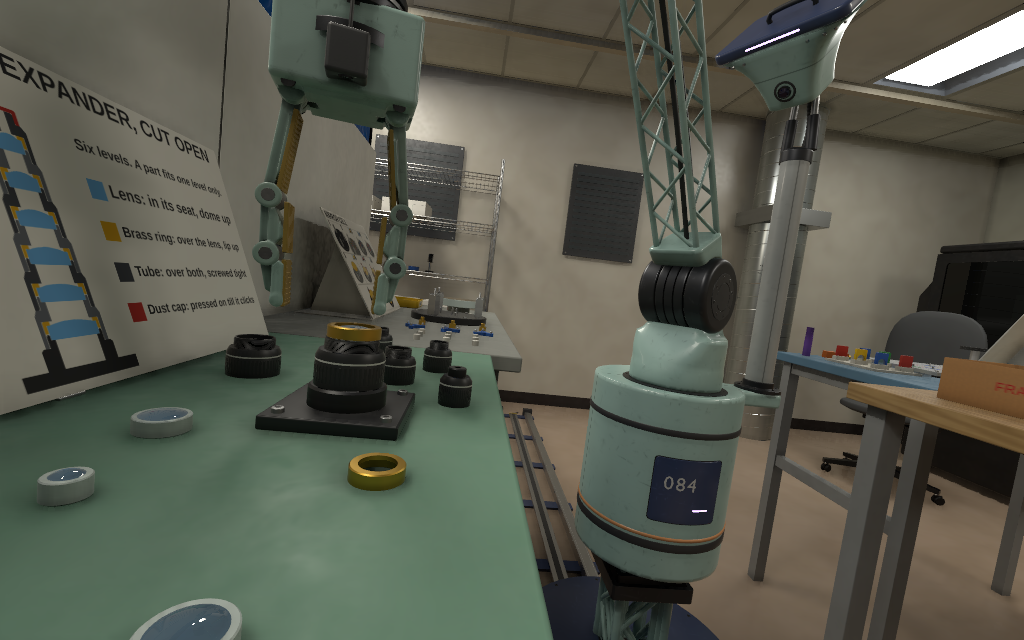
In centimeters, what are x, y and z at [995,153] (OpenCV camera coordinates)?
(424.2, -146.1, 390.9)

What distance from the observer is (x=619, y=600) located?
85.9 cm

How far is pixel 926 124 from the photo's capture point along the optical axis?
351.9 centimetres

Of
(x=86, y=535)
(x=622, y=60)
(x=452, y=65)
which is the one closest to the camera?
(x=86, y=535)

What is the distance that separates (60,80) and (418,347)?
1.805ft

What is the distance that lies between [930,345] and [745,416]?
1248 mm

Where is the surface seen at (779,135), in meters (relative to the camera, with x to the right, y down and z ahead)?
(2.079, -1.434, 3.463)

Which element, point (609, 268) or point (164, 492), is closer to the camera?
point (164, 492)

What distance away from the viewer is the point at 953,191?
157.32 inches

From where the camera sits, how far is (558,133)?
365.3 centimetres

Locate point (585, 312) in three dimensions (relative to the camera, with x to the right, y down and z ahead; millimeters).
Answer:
(629, -64, 3812)

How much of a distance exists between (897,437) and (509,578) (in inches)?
46.54

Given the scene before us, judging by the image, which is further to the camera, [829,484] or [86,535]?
[829,484]

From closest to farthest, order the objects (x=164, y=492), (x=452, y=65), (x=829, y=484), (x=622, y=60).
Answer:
(x=164, y=492), (x=829, y=484), (x=622, y=60), (x=452, y=65)

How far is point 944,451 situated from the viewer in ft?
10.439

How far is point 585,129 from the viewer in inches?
144.44

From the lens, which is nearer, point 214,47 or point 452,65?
point 214,47

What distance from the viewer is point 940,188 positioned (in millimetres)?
3983

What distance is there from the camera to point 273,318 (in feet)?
3.158

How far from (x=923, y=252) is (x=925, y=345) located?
1677mm

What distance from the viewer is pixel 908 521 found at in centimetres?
116.0

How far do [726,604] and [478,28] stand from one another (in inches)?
129.03

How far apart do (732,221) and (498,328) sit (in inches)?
130.57
